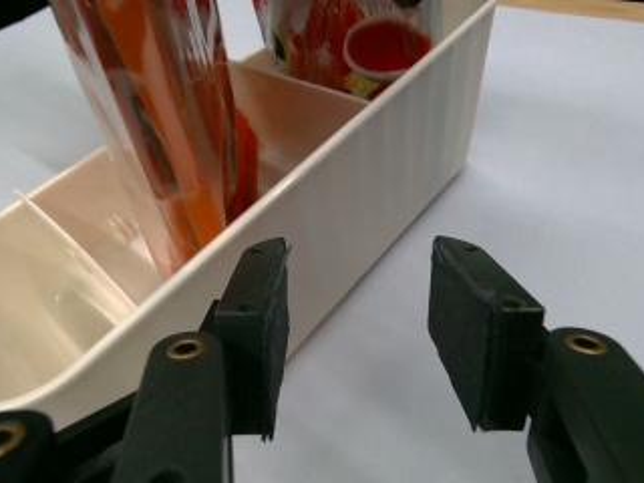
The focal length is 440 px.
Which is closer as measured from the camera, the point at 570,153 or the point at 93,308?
the point at 93,308

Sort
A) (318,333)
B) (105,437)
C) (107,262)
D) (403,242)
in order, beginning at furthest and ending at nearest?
(107,262)
(403,242)
(318,333)
(105,437)

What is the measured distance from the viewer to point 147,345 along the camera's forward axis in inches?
3.59

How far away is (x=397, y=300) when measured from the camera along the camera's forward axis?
0.193m

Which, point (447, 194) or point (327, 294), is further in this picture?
point (447, 194)

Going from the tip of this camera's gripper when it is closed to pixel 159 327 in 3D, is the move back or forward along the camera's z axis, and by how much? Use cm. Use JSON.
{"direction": "back", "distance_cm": 2.1}

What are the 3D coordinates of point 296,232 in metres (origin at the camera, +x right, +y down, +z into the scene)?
(-0.008, -0.003, 0.134)

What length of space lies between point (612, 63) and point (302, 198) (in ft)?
0.890

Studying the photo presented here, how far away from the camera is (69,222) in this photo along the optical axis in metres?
0.219

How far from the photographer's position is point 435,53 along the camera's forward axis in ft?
0.494

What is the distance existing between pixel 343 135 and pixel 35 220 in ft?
0.531

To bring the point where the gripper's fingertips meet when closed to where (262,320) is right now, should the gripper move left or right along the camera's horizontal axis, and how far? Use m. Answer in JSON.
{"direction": "left", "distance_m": 0.018}

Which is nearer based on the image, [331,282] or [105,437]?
[105,437]

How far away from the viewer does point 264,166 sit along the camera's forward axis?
269mm

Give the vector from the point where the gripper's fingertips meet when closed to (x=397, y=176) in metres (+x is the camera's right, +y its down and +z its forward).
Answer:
(0.021, -0.032, 0.060)

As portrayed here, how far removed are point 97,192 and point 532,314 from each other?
219 mm

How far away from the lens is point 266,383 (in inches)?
2.82

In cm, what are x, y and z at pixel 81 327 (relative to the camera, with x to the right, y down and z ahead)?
(-11.5, 4.1, 20.9)

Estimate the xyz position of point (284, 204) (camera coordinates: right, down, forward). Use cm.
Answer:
(-1.0, -1.0, 12.1)

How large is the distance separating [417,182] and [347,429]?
10.6 cm

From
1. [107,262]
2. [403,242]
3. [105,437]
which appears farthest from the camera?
[107,262]

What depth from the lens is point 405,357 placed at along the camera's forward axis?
0.176m

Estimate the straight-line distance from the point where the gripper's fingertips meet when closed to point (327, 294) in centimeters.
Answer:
6.4

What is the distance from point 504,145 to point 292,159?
0.121m

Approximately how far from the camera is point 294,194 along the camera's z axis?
4.86 inches

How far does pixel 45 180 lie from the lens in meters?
0.309
